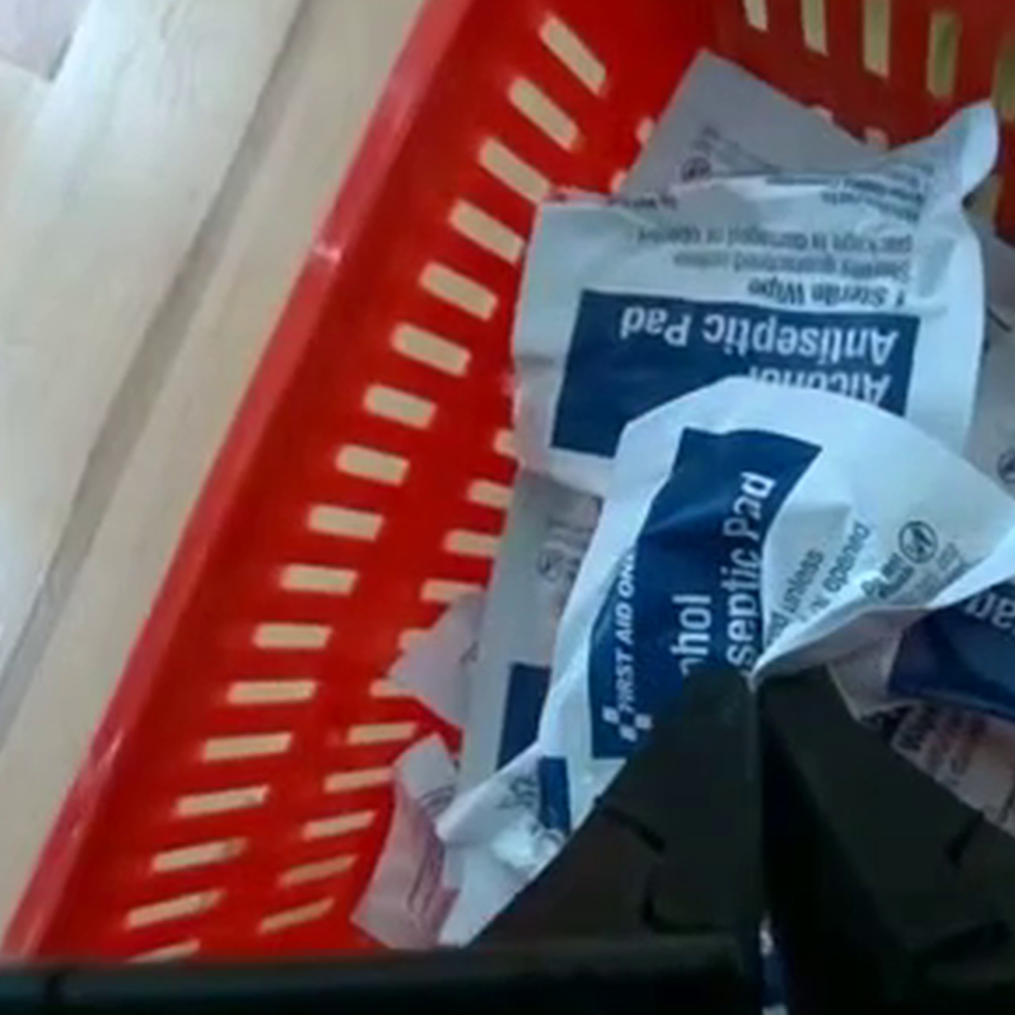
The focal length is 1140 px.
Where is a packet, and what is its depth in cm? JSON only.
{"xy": [789, 281], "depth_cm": 11.4}
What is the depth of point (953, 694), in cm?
11.0
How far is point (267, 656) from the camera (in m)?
0.12
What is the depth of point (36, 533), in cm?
18.3
